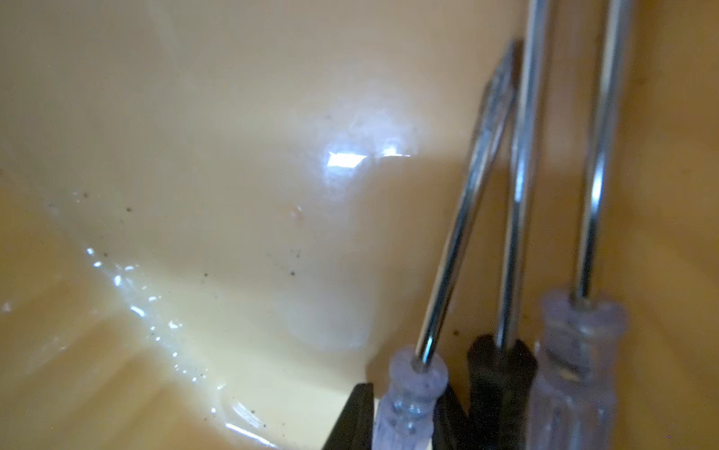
Report the depth value at the point at (x=552, y=167). Roughly is fine.
About 0.06 metres

How far does the point at (x=314, y=108) lie from the point of view of this shot? Roughly is fine.
About 0.07 metres

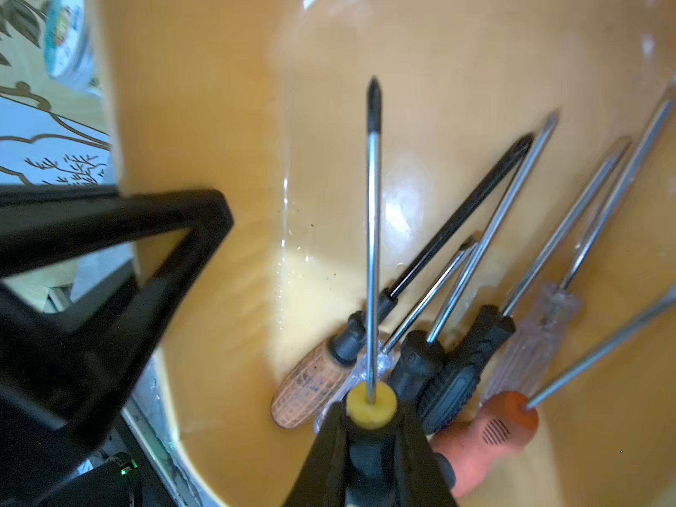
Report the depth value at the point at (x=26, y=405). Roughly is fine.
About 0.08 metres

How far does the point at (x=430, y=134) lie from the point of view of this shot? Roughly is fine.
About 0.12 metres

